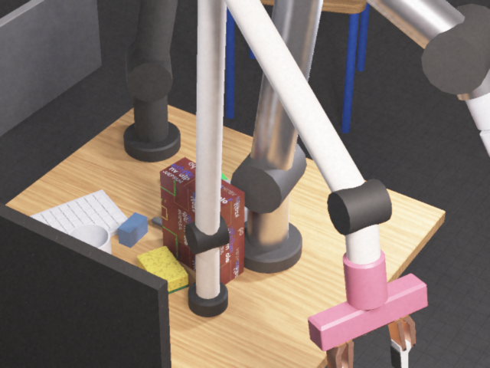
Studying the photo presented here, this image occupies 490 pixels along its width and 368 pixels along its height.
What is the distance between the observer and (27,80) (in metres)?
3.687

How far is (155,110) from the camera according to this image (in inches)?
94.17

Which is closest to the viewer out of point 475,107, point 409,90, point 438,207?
point 475,107

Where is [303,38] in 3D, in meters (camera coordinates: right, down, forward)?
(0.095, -0.235, 1.873)

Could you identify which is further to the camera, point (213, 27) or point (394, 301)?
point (213, 27)

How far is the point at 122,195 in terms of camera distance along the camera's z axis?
2.356 m

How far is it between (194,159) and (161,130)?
0.093 metres

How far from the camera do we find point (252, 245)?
2.179 meters

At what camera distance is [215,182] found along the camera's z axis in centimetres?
190.0

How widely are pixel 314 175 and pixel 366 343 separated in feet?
2.349

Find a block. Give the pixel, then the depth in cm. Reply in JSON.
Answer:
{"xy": [132, 230], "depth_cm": 220.9}

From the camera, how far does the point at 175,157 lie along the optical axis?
2460 mm

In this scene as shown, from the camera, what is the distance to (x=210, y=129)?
5.983 ft

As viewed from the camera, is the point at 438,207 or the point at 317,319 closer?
the point at 317,319

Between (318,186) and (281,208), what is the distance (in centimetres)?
28.3

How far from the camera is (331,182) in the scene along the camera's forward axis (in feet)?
4.676

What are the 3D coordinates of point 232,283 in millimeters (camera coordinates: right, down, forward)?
(-23, 184, 2149)

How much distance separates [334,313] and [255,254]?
70.0cm
